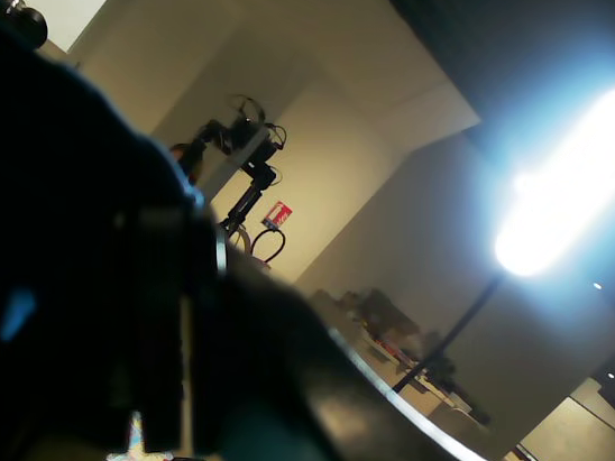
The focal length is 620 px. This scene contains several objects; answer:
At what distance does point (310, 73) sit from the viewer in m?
3.334

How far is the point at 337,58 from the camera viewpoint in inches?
132.90

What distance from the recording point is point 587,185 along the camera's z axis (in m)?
0.879

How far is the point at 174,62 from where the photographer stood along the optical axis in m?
3.055

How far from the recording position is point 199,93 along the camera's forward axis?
3.128 m

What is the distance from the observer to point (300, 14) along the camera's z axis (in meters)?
3.258

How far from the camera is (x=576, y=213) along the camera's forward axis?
0.909 metres

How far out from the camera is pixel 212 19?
308.9 centimetres

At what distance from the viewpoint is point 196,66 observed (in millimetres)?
3102
